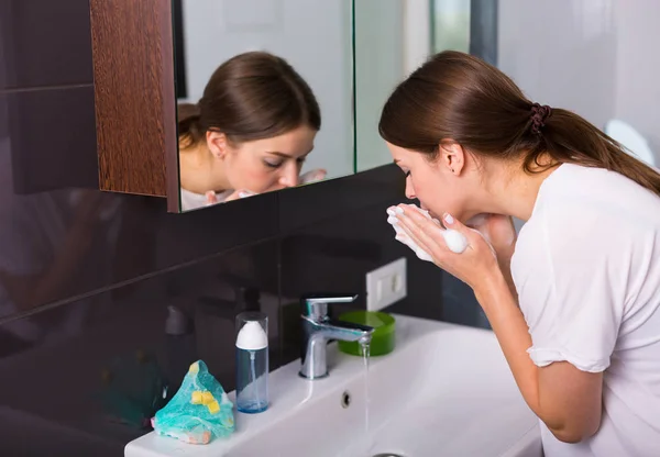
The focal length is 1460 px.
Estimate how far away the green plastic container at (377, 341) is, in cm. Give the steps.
Opposite edges: (338, 342), (394, 342)
True size ≈ 10.2 cm
Apparent size = 394 - 338 = 56 px
Distance from the camera = focal length × true size / apparent size = 1460 × 10.2 / 56 = 265.9 cm
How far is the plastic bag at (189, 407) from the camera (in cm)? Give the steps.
Opposite edges: (204, 362), (155, 431)
True size ≈ 12.8 cm
Apparent size = √((204 - 155)² + (431 - 362)²) = 85 px
Distance from the camera = focal length × true size / apparent size = 1460 × 12.8 / 85 = 219.9 cm
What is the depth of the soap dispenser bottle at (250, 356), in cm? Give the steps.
Opposite edges: (252, 311), (253, 413)
True size ≈ 16.2 cm
Apparent size = √((253 - 252)² + (413 - 311)²) = 102 px
Distance from the camera = focal length × true size / apparent size = 1460 × 16.2 / 102 = 231.9 cm
